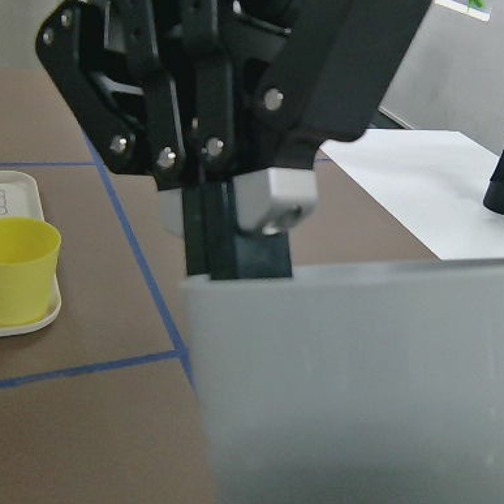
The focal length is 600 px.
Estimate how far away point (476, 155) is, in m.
1.614
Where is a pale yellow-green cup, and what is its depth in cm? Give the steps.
Location: (11, 252)
Endpoints: (9, 218), (24, 323)
Span in the image = √((24 − 9)² + (323 − 218)²) = 106 px
Real span ≈ 9.6 cm
Distance = focal length × real span ÷ span in the image = 600 × 9.6 ÷ 106 = 54.3 cm
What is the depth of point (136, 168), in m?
0.184
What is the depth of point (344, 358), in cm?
13.2
